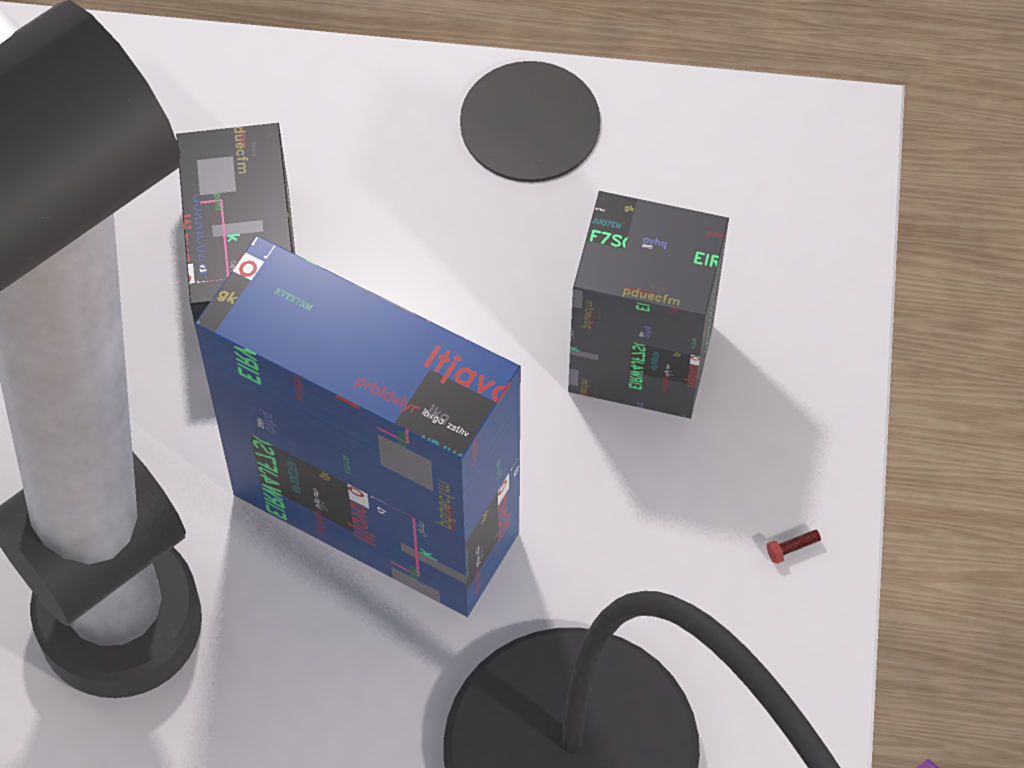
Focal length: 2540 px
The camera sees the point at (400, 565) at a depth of 148cm.
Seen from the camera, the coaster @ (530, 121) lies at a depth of 165cm.
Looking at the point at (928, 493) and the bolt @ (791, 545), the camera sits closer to the bolt @ (791, 545).
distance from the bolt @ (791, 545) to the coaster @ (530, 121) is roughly 34cm
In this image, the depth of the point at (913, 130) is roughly 253cm.
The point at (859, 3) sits 260cm from the camera.
